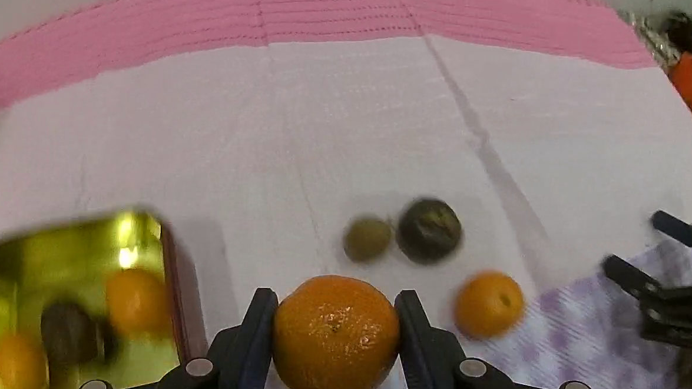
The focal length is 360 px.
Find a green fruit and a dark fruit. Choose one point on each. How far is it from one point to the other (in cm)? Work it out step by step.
Green fruit: pixel (367, 240), depth ≈ 19.1 cm
Dark fruit: pixel (430, 231), depth ≈ 19.4 cm
Gap in the image plane ≈ 3.6 cm
Depth gap = 19.4 − 19.1 = 0.3 cm
Straight-line distance = √(gap in the image plane² + depth gap²) = √(3.6² + 0.3²) = 3.6 cm
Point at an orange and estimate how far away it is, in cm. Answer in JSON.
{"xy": [336, 339], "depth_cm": 9.5}
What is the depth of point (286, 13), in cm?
30.7
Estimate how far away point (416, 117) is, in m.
0.258
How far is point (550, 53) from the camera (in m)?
0.340
